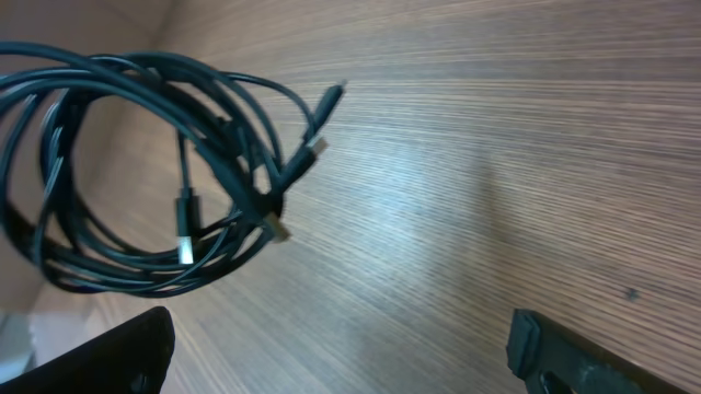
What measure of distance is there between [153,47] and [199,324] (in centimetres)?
70.0

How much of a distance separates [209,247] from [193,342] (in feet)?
0.86

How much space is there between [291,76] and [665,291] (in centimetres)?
35.4

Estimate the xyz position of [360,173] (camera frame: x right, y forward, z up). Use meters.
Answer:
(0.011, 0.280, 0.018)

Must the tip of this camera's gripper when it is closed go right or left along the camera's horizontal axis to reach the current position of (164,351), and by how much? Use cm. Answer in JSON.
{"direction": "left", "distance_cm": 4.7}

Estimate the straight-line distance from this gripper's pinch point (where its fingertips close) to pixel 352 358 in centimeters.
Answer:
15.7

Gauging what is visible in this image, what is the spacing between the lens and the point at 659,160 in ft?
0.54

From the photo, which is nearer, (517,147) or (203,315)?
(517,147)

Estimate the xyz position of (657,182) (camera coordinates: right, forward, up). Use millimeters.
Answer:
(144, 163, 7)

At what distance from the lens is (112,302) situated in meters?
0.51

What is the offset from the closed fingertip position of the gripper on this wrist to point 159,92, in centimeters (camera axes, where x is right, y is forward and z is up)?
(-6.7, 3.2, 7.2)

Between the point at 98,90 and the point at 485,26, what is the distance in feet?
0.78

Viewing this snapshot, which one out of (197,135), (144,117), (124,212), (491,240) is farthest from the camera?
(144,117)

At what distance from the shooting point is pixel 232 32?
0.53m

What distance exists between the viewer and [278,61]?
0.42 metres

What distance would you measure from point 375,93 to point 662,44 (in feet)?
0.59

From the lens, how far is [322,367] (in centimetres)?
24.7

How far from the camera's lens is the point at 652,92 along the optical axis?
17.5 cm

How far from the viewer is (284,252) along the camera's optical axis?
308 mm

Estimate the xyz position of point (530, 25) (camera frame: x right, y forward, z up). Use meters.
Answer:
(0.119, 0.228, 0.111)

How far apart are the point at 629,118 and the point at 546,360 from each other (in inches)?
6.19

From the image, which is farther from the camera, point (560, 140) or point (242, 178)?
point (560, 140)

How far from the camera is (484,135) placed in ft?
0.74

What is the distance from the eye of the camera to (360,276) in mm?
250

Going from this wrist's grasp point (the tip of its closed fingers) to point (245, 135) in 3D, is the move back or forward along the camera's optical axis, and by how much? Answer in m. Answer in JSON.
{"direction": "forward", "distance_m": 0.044}

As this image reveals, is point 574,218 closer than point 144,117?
Yes

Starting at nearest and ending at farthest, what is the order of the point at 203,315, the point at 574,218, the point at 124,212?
1. the point at 574,218
2. the point at 203,315
3. the point at 124,212
